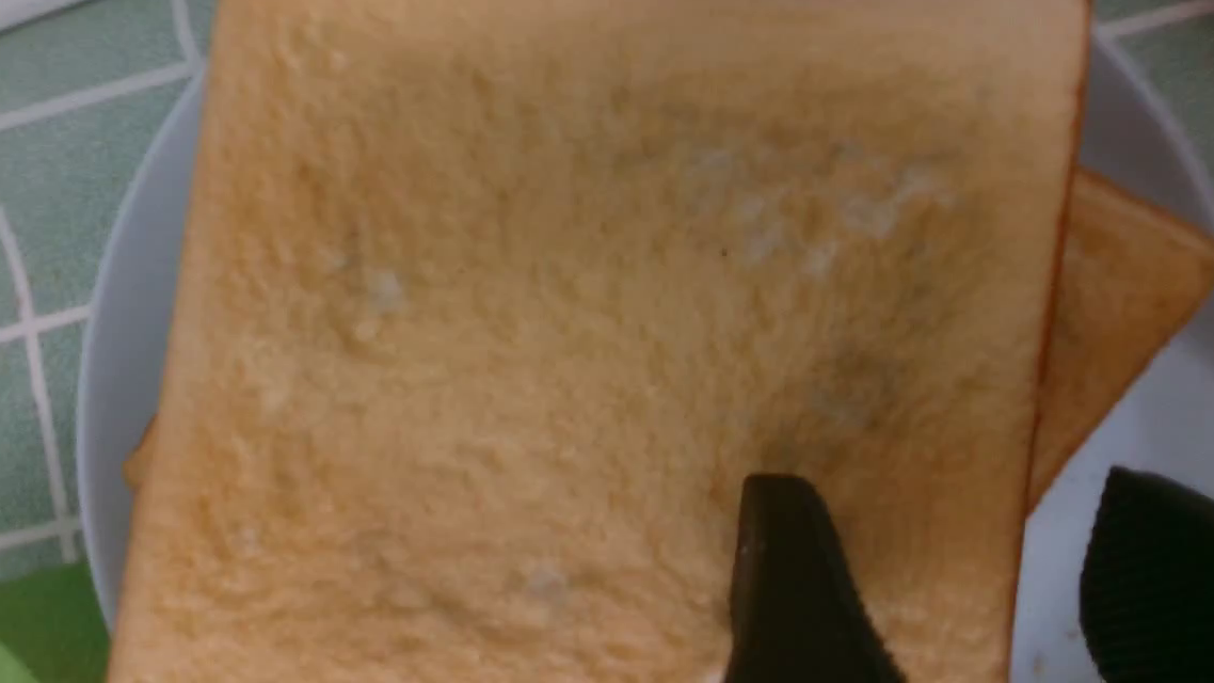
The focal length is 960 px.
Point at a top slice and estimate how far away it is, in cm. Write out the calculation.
Pixel: (584, 289)
Edge pixels: (176, 308), (1041, 348)
Apparent span = sqrt((1041 - 176)**2 + (348 - 308)**2) = 866 px
Physical span ~ 11.5 cm
Distance = focal length * physical span / apparent span = 960 * 11.5 / 866 = 12.7 cm
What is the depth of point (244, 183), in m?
0.132
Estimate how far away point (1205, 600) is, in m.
0.093
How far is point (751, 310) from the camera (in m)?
0.130
